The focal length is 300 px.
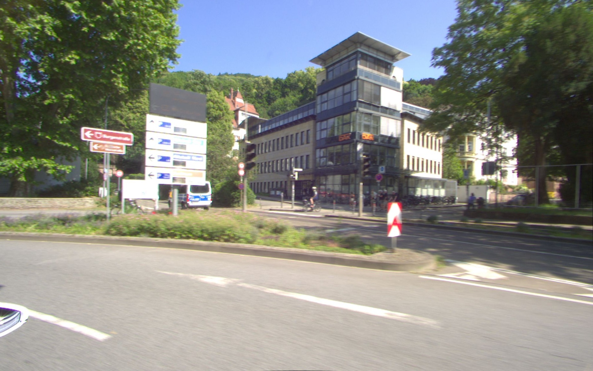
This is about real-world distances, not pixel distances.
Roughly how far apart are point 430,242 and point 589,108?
14.3 meters

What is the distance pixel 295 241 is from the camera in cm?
794

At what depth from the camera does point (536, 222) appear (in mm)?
17600

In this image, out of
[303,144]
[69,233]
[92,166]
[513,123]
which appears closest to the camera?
[69,233]

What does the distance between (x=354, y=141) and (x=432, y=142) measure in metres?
17.6

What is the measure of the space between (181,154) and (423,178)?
114 feet

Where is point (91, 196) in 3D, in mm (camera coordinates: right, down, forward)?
(-18891, 464, 27840)

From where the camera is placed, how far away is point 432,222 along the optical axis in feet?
48.3

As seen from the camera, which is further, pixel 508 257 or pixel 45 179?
pixel 45 179

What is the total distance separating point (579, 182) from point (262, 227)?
18.3m

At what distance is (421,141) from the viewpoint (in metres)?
41.6

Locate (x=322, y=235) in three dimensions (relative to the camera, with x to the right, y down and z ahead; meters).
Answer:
(0.75, 1.23, 8.89)

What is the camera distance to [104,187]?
94.5 feet

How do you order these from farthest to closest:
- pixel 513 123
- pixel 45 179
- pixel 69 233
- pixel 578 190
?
pixel 45 179 → pixel 513 123 → pixel 578 190 → pixel 69 233

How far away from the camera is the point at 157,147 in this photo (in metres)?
10.8

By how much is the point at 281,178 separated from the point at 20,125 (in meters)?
30.8

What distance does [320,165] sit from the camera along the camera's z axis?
3824cm

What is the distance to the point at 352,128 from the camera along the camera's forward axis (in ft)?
123

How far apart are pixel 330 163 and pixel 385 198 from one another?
54.6 feet

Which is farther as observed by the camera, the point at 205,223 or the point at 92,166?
the point at 92,166

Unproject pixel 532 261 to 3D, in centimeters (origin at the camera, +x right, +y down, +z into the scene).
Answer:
(554, 159, 715)

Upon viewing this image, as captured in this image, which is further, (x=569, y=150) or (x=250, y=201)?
(x=250, y=201)

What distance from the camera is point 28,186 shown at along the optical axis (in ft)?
83.4
